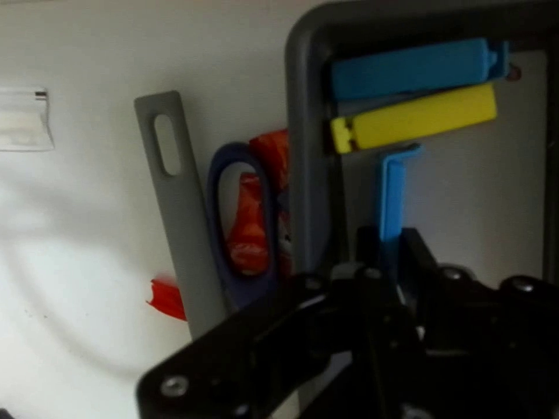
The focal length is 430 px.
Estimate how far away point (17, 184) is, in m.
0.20
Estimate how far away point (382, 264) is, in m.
0.14
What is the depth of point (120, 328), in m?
0.21
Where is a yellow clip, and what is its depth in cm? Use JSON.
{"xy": [441, 112], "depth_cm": 16.1}
